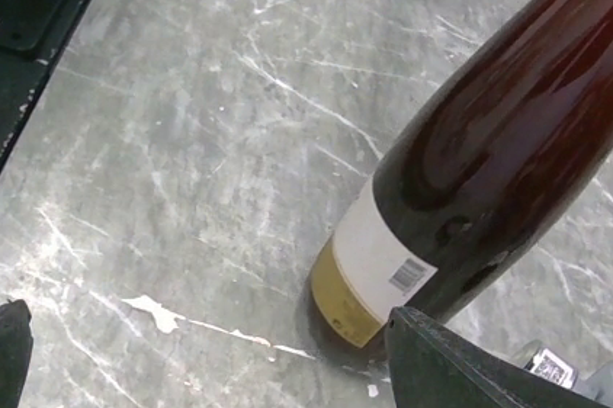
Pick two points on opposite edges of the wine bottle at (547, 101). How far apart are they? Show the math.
True size ≈ 5.6 cm
Endpoints: (484, 46), (606, 153)
Size in pixels = √((606 − 484)² + (153 − 46)²) = 162 px
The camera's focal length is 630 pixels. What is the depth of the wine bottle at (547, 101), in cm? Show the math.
Depth = focal length × true size / size in pixels = 630 × 5.6 / 162 = 21.8 cm
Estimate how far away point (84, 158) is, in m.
0.41
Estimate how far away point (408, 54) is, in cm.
46.7
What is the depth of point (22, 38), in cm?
42.9
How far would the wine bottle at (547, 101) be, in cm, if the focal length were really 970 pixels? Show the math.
Depth = focal length × true size / size in pixels = 970 × 5.6 / 162 = 33.5 cm
